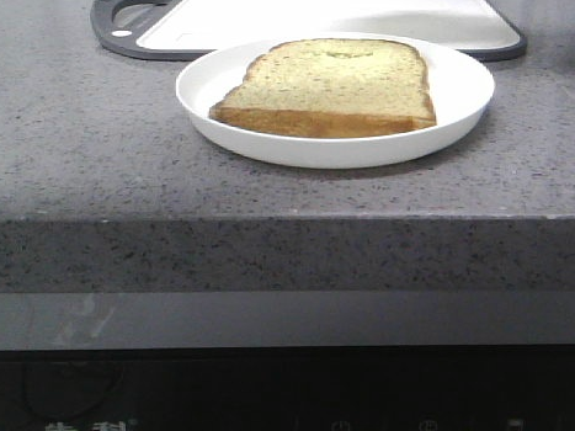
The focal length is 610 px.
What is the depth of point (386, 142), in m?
0.279
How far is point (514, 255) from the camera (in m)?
0.267
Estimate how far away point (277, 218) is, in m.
0.260
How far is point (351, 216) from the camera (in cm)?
26.1
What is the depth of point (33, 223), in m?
0.259
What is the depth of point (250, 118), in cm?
30.7
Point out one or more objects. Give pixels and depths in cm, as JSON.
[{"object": "white round plate", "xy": [463, 91], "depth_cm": 37.7}]
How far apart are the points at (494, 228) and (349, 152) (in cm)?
7.2
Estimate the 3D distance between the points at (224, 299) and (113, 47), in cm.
26.1
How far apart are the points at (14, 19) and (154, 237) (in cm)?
75.8
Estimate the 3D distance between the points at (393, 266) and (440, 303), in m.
0.050
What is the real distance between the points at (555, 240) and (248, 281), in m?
0.137
